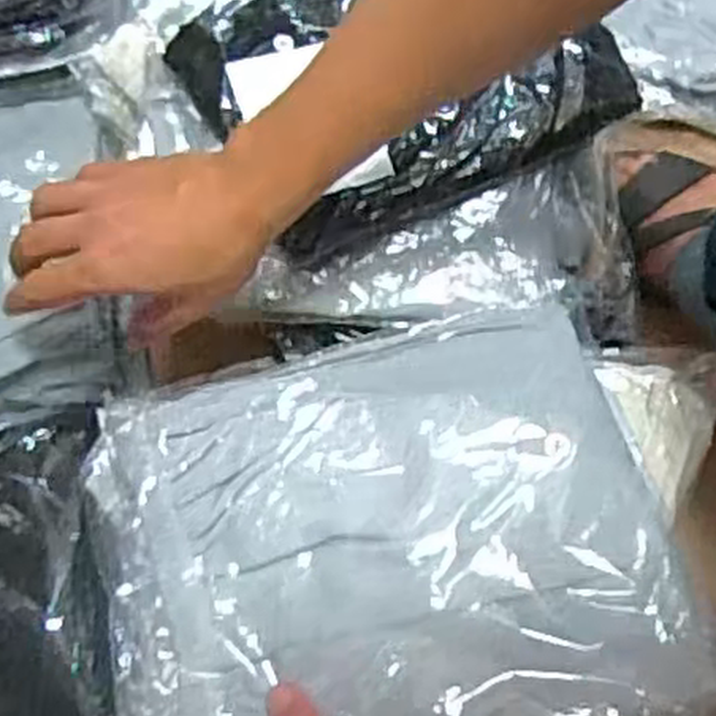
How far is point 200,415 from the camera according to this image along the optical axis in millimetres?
518

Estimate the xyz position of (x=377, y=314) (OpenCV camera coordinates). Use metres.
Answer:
(0.013, -0.028, 0.601)

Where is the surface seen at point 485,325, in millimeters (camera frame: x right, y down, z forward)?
(69, -18, 527)

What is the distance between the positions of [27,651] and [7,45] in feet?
1.27

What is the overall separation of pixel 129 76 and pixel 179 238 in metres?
0.23

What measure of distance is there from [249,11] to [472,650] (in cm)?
40.3

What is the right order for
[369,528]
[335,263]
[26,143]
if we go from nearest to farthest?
[369,528] → [335,263] → [26,143]

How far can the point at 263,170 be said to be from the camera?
18.89 inches

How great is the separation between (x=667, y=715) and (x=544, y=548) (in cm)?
8.5

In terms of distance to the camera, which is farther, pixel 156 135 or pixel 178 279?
pixel 156 135

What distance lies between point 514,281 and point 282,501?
208 millimetres

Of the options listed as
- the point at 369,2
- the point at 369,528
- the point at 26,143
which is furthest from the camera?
the point at 26,143

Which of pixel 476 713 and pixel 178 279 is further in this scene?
pixel 178 279

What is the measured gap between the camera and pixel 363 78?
1.437ft

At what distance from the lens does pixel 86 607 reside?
1.823ft

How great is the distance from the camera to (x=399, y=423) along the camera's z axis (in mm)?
498

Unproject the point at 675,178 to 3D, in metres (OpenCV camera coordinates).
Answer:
(0.220, -0.125, 0.666)

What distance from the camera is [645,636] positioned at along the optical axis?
1.445 feet

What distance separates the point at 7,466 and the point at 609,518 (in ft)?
1.12

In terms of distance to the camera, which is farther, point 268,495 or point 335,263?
point 335,263

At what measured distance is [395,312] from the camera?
601 mm

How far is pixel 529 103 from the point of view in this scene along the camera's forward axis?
60.7 cm

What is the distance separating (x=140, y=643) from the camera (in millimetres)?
489
